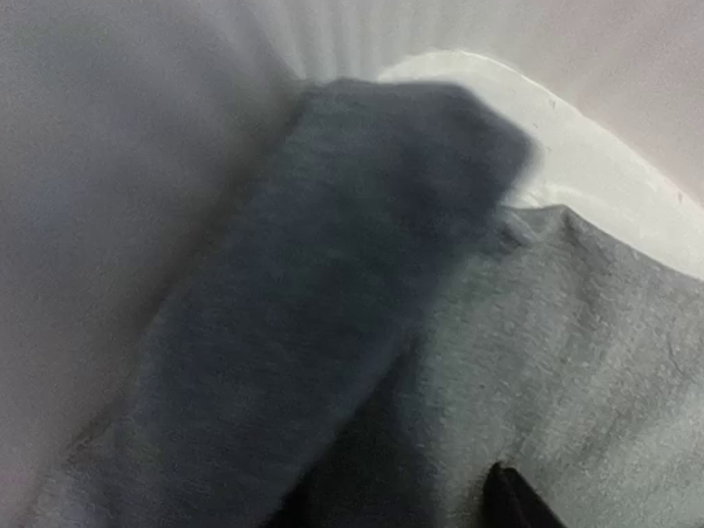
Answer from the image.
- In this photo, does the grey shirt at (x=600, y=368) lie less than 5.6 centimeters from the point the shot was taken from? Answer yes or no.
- no
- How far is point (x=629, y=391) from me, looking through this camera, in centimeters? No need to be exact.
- 10 centimeters
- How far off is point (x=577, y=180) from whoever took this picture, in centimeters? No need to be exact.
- 12 centimeters
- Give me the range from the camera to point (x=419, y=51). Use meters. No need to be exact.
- 0.13 meters
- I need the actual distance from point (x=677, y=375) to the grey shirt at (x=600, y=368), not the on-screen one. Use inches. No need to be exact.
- 1 inch
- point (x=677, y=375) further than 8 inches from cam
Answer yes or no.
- no
